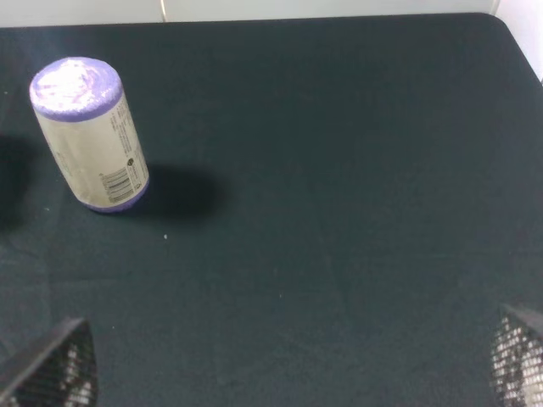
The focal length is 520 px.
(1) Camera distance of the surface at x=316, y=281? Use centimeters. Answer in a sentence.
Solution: The depth is 40.9 centimeters.
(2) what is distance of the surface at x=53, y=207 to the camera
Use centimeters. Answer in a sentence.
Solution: The depth is 45.3 centimeters.
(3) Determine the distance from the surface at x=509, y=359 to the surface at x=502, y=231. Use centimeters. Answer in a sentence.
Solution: They're about 37.2 centimeters apart.
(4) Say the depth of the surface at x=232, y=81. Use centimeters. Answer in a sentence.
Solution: It's roughly 57.0 centimeters from the lens.
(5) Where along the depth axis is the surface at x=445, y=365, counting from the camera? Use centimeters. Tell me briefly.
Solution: Depth: 36.8 centimeters.
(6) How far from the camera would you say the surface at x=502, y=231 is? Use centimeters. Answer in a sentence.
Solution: The depth is 44.5 centimeters.
